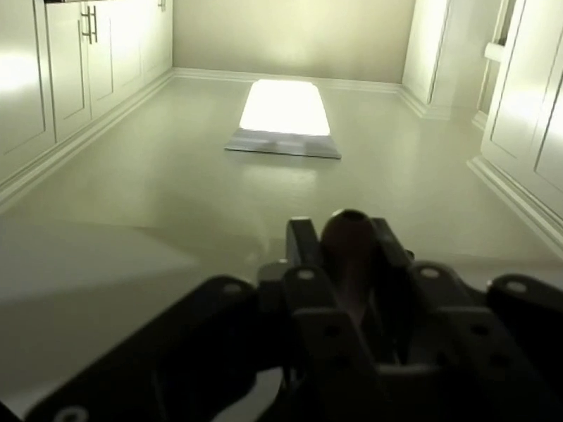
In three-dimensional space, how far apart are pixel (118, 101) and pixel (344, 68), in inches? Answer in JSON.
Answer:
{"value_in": 82.9}
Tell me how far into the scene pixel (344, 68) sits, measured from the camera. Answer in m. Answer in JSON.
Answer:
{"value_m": 4.273}
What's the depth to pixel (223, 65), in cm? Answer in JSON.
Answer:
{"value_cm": 423.8}
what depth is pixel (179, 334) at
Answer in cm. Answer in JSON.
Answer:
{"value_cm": 10.4}
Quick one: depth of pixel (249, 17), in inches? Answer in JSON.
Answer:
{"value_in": 162.0}
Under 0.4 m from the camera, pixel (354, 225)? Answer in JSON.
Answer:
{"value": true}
